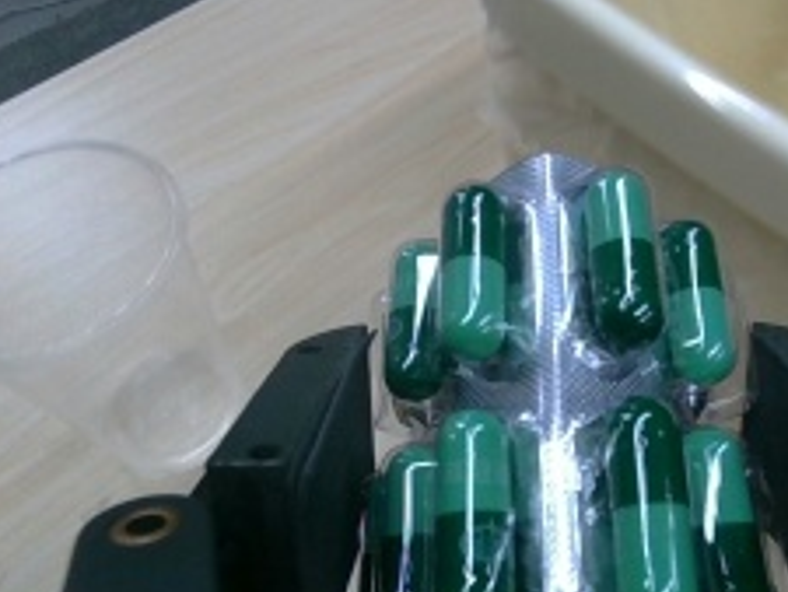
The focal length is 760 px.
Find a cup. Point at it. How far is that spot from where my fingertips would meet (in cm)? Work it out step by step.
Where the fingertips would meet: pixel (569, 377), depth ≈ 11.2 cm
Cup: pixel (43, 288), depth ≈ 22.1 cm
Ahead = object depth - fingertip depth = 22.1 - 11.2 = 10.9 cm
Right of the fingertips ≈ -14.4 cm
Down from the fingertips ≈ -1.9 cm
Distance = sqrt(ahead^2 + right^2 + down^2) = sqrt(10.9^2 + (-14.4)^2 + (-1.9)^2) = 18.2 cm
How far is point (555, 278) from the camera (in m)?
0.094
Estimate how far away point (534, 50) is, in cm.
15.5
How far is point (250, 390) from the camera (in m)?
0.270
